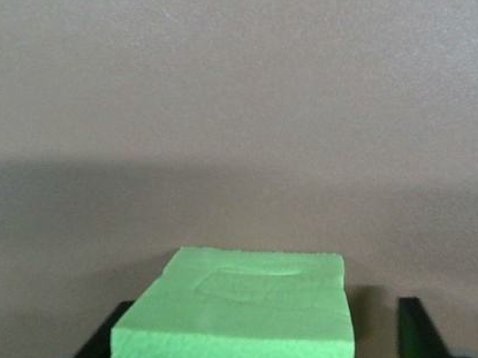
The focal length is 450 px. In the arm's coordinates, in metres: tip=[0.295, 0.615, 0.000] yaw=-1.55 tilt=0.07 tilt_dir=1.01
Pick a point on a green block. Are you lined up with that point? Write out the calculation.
Green block: at (242, 334)
Going straight down, the gripper lands at: (272, 305)
Error right in the picture ≈ -0.001 m
Error up in the picture ≈ 0.018 m, after correcting for the viewing angle (in raw pixels, the point is below the landing spot)
Picture right, in the arm's axes = (cos(yaw), sin(yaw)) = (cos(-1.55), sin(-1.55)) = (0.021, -1.000)
Picture up, in the arm's axes = (-sin(yaw), cos(yaw)) = (1.000, 0.021)
Move = error right × picture right + error up × picture up = -0.001 × (0.021, -1.000) + 0.018 × (1.000, 0.021) = (0.018, 0.001) m
Target = tip + move = (0.295, 0.615) + (0.018, 0.001) = (0.313, 0.616) m
Distance to move = √(0.018² + 0.001²) = 0.018 m
Lined up (within 0.02 m)? 0.018 < 0.02, so yes
